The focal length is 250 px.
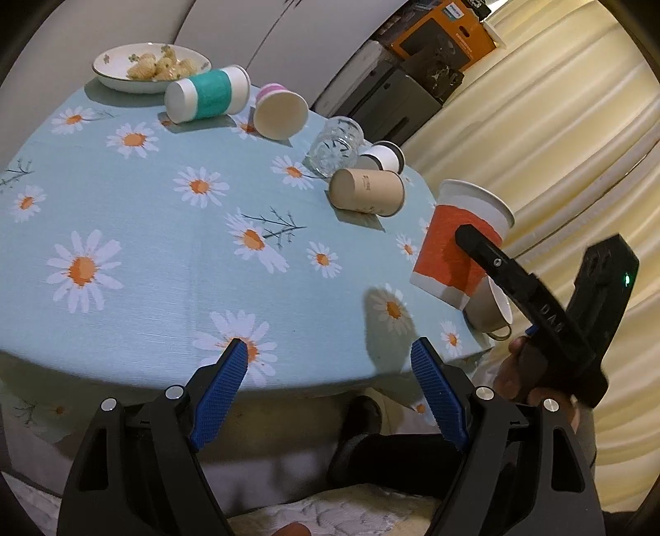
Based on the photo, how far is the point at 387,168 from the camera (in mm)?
368

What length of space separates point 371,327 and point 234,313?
139mm

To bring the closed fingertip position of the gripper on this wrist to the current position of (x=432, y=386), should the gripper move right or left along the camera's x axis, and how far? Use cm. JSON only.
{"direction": "right", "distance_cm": 4.0}

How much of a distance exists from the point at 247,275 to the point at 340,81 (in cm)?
156.3

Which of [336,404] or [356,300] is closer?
[356,300]

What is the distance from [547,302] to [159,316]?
241mm

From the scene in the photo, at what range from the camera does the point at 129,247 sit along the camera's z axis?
0.470 ft

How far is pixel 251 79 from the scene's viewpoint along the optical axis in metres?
1.141

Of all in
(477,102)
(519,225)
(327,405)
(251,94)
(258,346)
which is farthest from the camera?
(477,102)

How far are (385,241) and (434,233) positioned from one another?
170mm

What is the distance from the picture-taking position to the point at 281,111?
282 mm

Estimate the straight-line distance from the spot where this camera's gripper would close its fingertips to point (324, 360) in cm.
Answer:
8.0

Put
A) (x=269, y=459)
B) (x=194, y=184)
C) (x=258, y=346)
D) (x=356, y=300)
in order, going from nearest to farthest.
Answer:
(x=258, y=346) < (x=194, y=184) < (x=356, y=300) < (x=269, y=459)

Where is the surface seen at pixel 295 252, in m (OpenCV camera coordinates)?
(-0.034, -0.022, 0.242)

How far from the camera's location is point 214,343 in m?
0.156

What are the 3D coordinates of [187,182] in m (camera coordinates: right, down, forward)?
(-0.135, -0.088, 0.201)

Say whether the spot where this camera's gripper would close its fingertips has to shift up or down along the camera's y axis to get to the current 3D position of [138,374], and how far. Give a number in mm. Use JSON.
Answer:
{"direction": "down", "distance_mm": 25}

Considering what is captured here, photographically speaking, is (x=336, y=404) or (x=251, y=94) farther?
(x=336, y=404)

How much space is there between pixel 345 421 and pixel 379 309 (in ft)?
1.649

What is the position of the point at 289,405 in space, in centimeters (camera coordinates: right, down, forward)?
(-10.5, 32.2, 57.2)

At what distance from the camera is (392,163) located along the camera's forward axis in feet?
1.253

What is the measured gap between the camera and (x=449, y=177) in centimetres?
108.8

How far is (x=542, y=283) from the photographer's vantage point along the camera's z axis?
0.354ft

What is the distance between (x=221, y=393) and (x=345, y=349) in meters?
0.148

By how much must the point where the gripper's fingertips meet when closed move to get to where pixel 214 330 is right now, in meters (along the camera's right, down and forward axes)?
(-0.081, 0.003, 0.030)

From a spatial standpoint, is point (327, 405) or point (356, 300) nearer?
point (356, 300)

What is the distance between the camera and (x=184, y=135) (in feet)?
0.727
